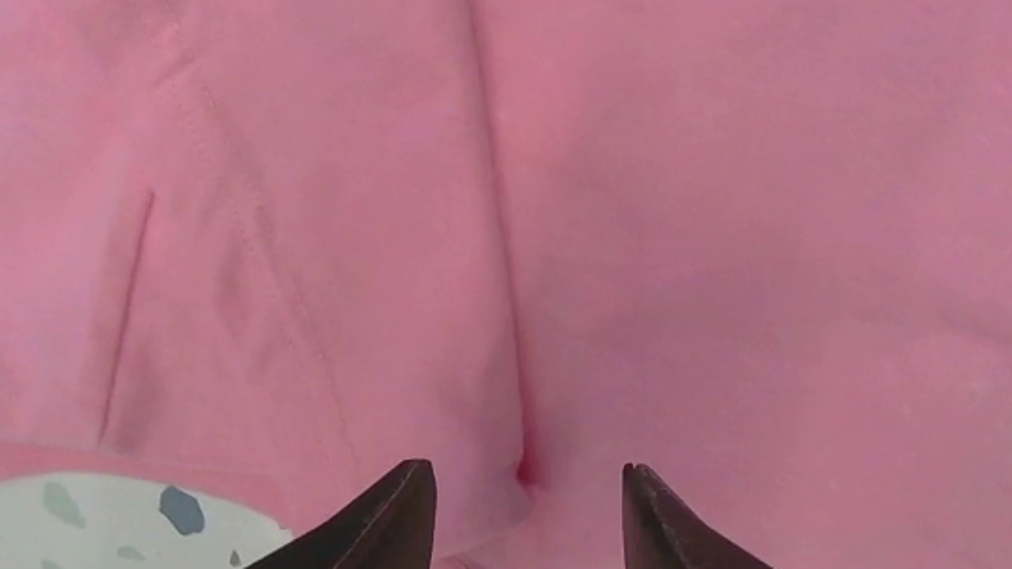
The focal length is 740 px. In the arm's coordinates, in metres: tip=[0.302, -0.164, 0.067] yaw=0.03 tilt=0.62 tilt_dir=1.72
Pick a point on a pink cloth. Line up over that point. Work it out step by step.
Pink cloth: pixel (756, 196)
Going straight down, the gripper lands at: (549, 400)
Offset right in the image: about 0.053 m
Offset up in the image: about 0.054 m
Image right, in the arm's axes = (cos(yaw), sin(yaw)) = (cos(0.03), sin(0.03)) = (1.000, 0.030)
Image up, in the arm's axes = (-sin(yaw), cos(yaw)) = (-0.030, 1.000)
Move = offset right * image right + offset up * image up = 0.053 * (1.000, 0.030) + 0.054 * (-0.030, 1.000) = (0.051, 0.056) m
Goal = tip + move = (0.302, -0.164) + (0.051, 0.056) = (0.353, -0.108) m
Length of the move = sqrt(0.051^2 + 0.056^2) = 0.076 m
Lined up before moving (within 0.02 m)? 0.076 >= 0.02, so no
